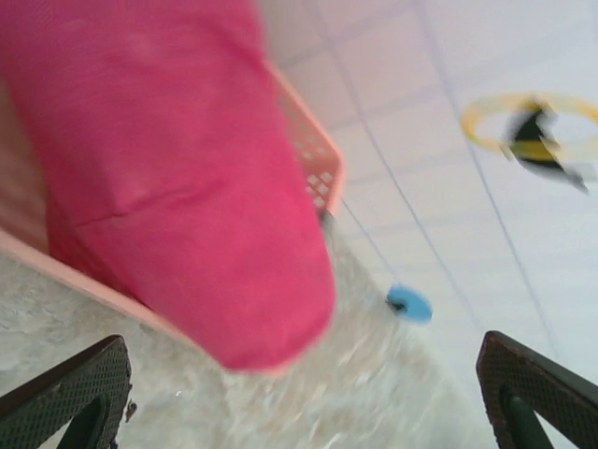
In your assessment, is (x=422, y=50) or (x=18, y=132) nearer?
(x=18, y=132)

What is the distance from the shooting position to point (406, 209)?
40.4cm

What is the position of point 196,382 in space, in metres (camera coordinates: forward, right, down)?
(0.291, -0.081, 0.123)

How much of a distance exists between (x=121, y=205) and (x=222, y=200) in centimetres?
4.6

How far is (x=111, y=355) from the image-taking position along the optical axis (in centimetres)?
8.7

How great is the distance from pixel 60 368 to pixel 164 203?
0.10 metres

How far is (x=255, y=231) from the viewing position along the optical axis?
0.19 m

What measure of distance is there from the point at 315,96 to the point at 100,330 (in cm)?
26.3

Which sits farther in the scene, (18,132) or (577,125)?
(577,125)

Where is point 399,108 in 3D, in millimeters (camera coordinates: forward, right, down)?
(321, 89, -105)

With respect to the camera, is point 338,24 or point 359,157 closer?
point 338,24

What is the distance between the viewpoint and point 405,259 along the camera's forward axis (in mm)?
467

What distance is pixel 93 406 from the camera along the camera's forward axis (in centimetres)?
8.3

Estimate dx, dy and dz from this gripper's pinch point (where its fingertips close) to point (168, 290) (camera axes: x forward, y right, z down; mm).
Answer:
(78, -63, -3)

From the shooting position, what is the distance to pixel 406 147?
0.35m

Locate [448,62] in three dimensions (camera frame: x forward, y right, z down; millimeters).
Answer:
(278, 116, -127)

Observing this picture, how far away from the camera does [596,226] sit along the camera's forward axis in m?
0.33

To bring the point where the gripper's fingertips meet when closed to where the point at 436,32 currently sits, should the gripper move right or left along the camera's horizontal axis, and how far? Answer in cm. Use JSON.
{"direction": "right", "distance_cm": 10.1}

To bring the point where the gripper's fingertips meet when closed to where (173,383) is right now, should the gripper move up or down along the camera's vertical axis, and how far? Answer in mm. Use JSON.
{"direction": "down", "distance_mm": 86}

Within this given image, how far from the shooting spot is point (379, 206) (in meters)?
0.42

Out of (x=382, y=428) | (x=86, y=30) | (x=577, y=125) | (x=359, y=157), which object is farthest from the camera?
(x=382, y=428)

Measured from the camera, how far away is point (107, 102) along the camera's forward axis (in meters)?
0.15

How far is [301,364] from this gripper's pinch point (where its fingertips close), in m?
0.31

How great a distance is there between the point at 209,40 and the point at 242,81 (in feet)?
0.09

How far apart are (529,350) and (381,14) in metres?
0.27

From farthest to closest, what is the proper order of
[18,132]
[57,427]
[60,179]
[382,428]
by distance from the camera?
[382,428] > [18,132] > [60,179] > [57,427]

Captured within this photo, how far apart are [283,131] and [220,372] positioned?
0.687ft
